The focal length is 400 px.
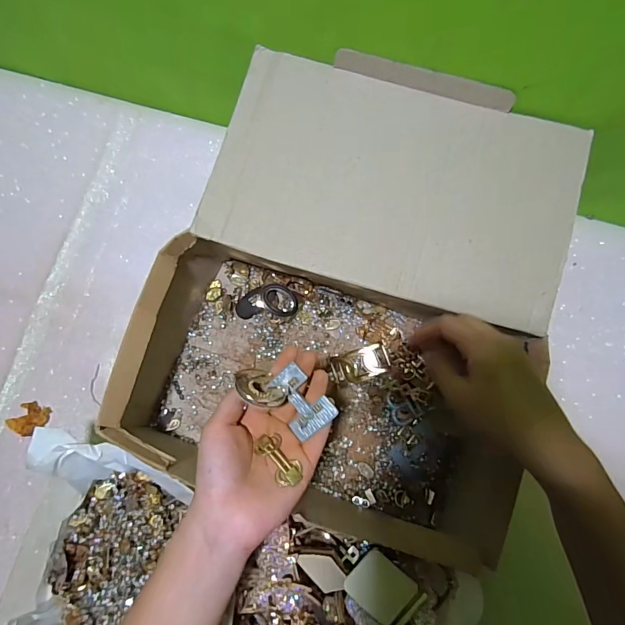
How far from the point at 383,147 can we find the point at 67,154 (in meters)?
0.380

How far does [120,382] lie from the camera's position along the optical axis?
327mm

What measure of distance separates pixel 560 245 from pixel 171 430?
1.338 ft

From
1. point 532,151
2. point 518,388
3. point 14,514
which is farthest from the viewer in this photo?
point 14,514

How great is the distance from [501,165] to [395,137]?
9.8 cm

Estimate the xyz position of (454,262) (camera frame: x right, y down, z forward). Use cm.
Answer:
(12.4, -4.4, 34.6)

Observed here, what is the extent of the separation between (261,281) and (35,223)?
0.897 feet

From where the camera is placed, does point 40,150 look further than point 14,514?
Yes

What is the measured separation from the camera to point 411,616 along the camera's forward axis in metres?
0.326

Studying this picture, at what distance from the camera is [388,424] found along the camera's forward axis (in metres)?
0.414

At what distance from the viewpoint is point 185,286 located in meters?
0.404

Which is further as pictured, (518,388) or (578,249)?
(578,249)

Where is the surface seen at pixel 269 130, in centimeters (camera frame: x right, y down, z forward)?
(-4.0, -16.7, 36.6)

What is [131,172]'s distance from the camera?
481 millimetres

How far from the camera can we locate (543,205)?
347 mm

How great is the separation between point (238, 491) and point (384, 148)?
305 mm

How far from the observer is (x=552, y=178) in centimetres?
35.0

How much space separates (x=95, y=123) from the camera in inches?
19.08

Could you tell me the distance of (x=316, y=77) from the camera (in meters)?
0.367

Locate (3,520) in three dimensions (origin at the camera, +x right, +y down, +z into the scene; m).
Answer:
(-0.308, 0.207, 0.396)

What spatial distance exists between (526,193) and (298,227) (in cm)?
20.3

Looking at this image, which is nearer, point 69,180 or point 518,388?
point 518,388

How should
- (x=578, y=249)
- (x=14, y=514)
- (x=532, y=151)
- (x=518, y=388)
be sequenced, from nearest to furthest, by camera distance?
(x=518, y=388)
(x=532, y=151)
(x=14, y=514)
(x=578, y=249)
